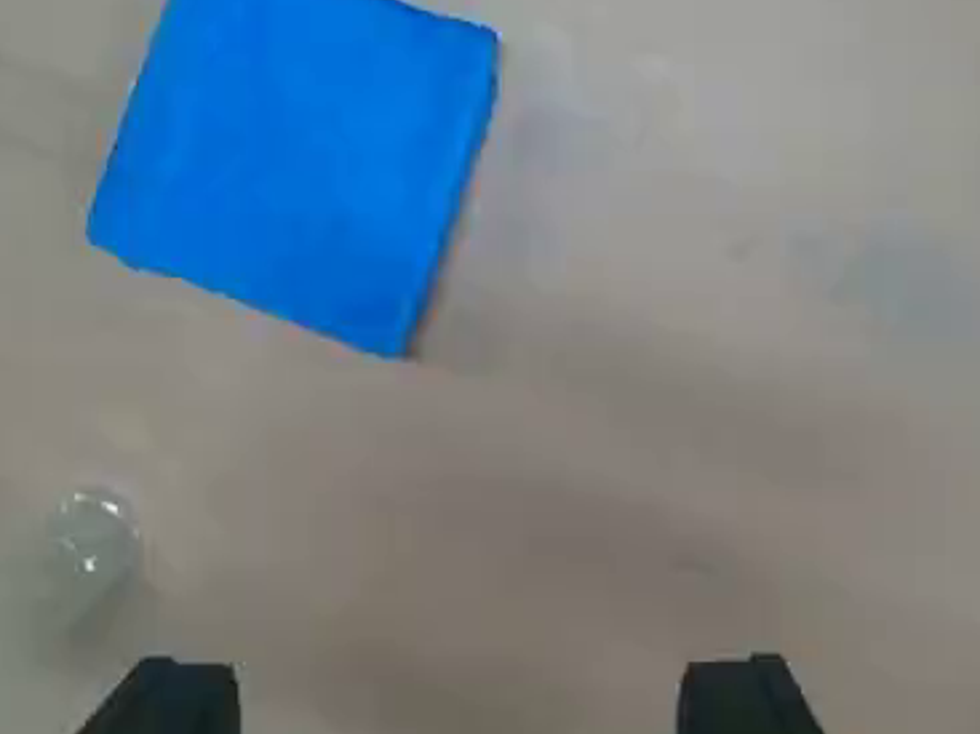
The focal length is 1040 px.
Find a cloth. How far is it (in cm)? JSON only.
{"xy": [305, 113], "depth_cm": 54.2}
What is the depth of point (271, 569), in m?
0.619
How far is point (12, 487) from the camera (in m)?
0.617
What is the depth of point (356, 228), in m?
0.552
